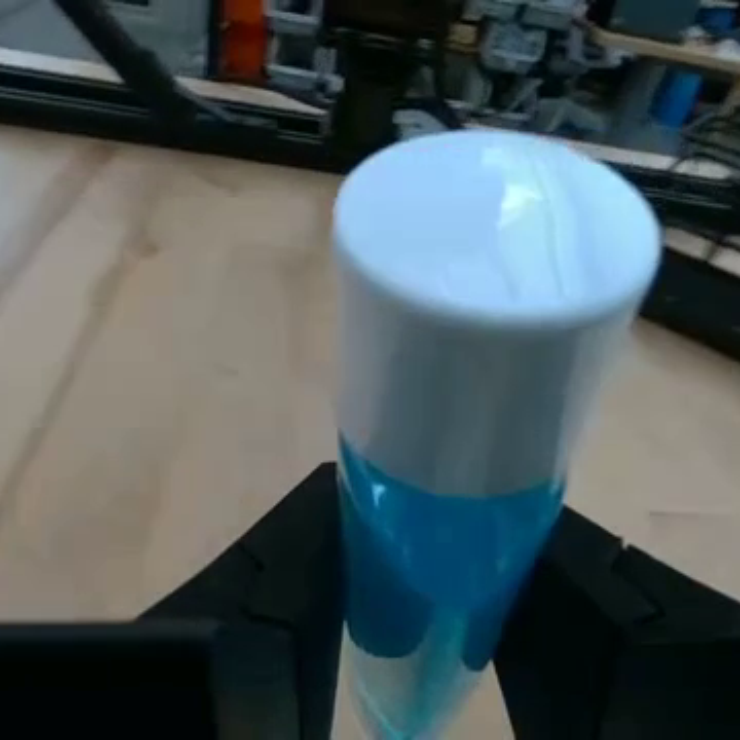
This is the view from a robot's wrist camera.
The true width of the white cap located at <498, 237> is 2 cm.
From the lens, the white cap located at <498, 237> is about 5 cm away.
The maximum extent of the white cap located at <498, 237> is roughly 3 cm.
